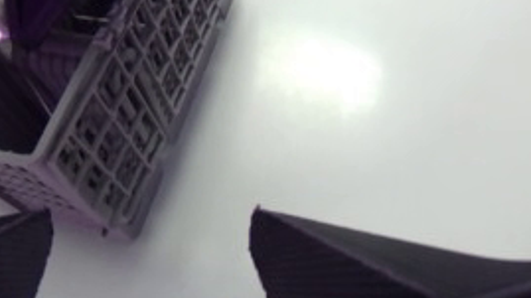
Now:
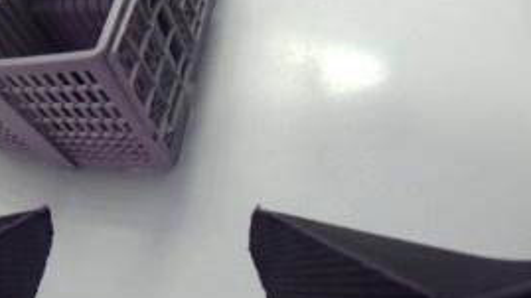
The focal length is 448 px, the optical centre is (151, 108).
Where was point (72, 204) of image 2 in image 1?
hidden
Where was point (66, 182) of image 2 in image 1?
hidden
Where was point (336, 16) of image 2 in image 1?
[345, 11]
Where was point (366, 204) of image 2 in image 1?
[370, 198]
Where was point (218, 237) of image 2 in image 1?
[220, 226]
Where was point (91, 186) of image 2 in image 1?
hidden
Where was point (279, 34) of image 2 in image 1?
[287, 25]
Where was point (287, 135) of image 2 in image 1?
[293, 125]
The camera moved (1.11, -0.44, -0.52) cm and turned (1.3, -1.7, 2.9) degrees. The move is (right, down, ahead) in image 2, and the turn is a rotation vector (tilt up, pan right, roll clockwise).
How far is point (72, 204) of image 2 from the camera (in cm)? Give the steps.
Same point in image 1: hidden, so can't triangulate
Depth by eye ≈ 27.3 cm
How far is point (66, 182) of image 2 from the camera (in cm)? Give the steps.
Same point in image 1: hidden, so can't triangulate
Depth by eye ≈ 28.3 cm
